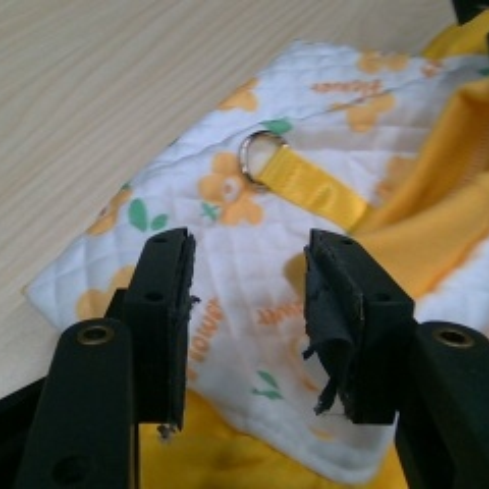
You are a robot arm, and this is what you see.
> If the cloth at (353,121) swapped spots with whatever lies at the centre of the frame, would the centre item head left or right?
right
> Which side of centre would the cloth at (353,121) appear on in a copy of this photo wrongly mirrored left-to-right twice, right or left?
right
